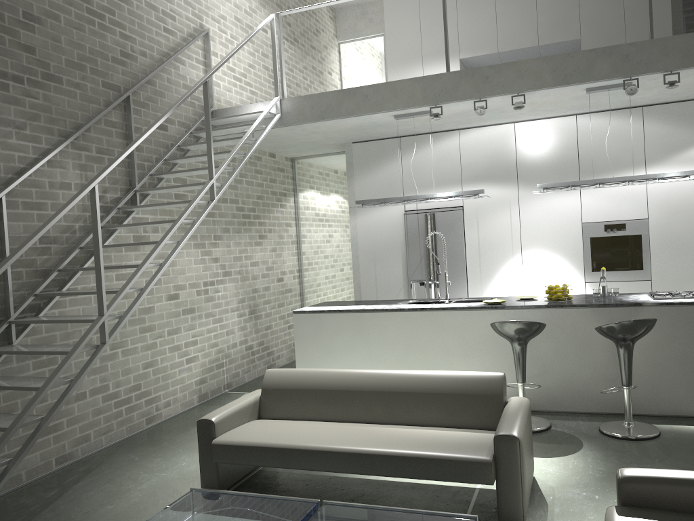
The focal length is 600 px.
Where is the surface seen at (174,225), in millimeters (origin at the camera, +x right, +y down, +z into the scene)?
(-1387, -281, 4832)

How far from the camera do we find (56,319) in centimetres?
424

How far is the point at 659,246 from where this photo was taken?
22.2 feet

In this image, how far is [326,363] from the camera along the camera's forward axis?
244 inches

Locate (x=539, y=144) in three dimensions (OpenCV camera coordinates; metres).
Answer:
(2.30, -1.38, 7.18)

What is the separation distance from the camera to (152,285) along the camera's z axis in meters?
4.52

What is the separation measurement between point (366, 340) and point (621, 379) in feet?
7.71

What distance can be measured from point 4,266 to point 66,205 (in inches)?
24.2

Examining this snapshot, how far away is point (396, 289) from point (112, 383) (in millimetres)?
3798

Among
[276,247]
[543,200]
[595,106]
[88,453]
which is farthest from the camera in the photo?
[276,247]

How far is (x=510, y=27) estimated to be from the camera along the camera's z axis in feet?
30.4

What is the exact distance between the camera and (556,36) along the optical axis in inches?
356

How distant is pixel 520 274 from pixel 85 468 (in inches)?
202

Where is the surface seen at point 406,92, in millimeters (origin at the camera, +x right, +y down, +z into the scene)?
(618, -1728, 6191)

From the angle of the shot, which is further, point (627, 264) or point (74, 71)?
point (627, 264)

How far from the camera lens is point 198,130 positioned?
6784mm

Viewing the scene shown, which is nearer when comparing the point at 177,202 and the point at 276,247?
the point at 177,202

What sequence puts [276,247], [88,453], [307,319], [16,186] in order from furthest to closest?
[276,247] > [307,319] > [88,453] > [16,186]

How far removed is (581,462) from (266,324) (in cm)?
472

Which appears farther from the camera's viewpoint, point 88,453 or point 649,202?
point 649,202

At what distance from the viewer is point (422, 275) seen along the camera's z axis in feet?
25.3

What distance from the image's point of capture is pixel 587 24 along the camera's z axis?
29.1ft

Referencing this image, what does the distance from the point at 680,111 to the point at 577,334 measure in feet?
10.2
